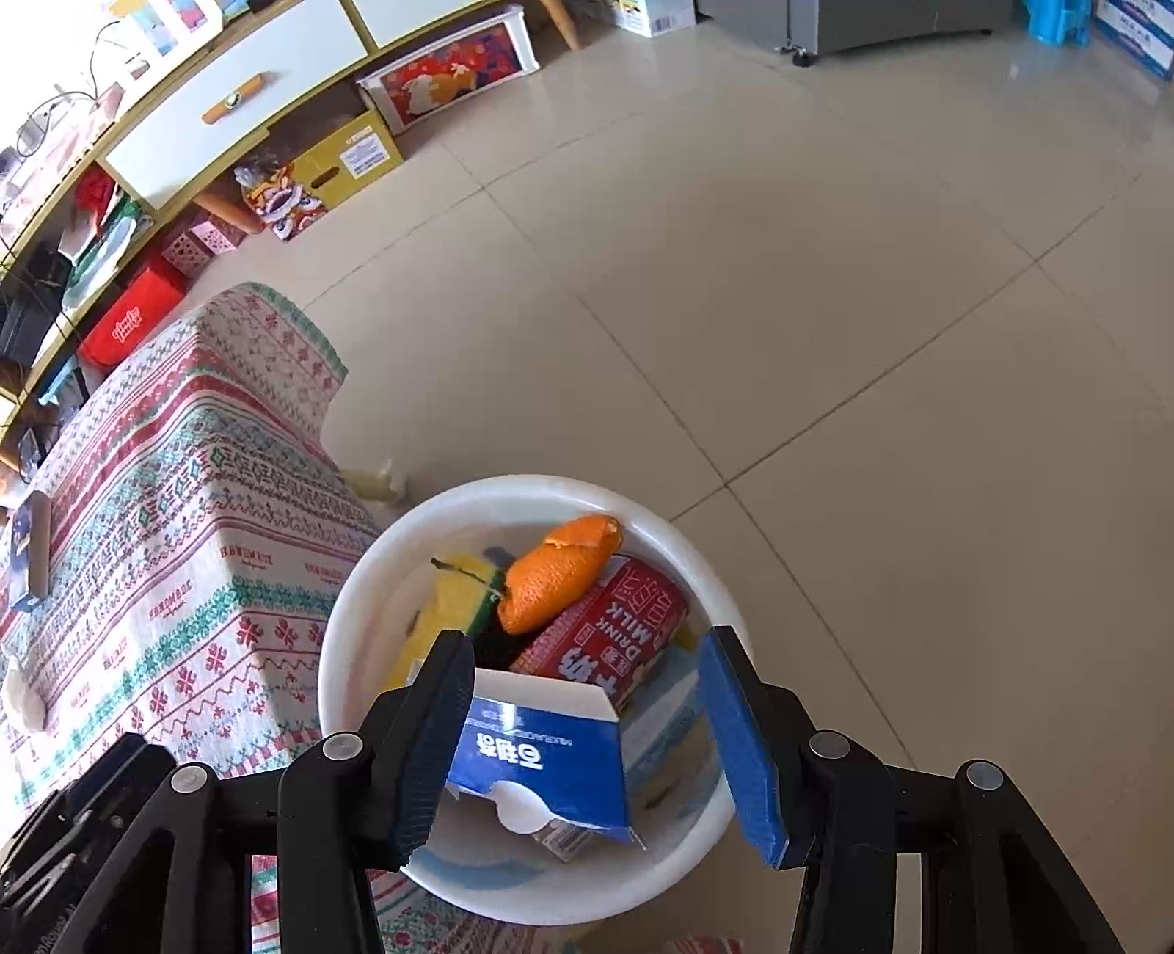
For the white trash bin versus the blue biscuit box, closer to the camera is the blue biscuit box.
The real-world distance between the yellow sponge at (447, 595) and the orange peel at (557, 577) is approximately 0.06 meters.
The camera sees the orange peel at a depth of 0.22 meters.
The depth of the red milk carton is 0.22 meters.
